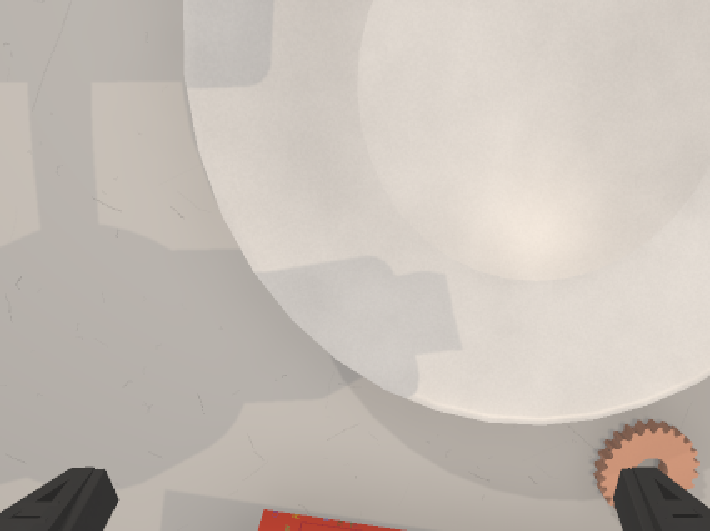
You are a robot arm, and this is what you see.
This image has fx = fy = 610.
Tell me which way, left or right, the TCP should go for the plate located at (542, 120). -> right
How far ahead along the tool axis is the gear from the TCP (centimetres)? A rough figure will do. Just the number. -> 8
Distance from the jaw tips to the plate along the approach axis (centimetres)? A rough figure will do. Just the number. -> 12
